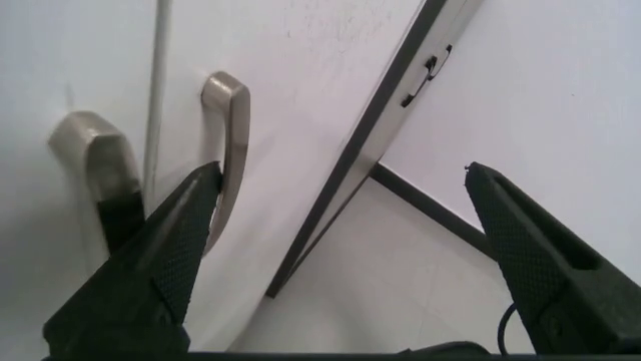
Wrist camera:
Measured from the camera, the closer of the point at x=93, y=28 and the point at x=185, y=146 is the point at x=93, y=28.
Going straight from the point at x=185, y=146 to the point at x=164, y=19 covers 52 millimeters.
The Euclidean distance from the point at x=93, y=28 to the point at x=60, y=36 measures 7 millimeters.
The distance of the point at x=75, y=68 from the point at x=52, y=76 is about 6 millimeters.
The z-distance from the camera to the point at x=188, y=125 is 129 millimeters.
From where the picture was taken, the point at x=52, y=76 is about 72 millimeters away.
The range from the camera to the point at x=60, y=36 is 69 millimeters.
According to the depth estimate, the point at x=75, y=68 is 76 millimeters from the camera.
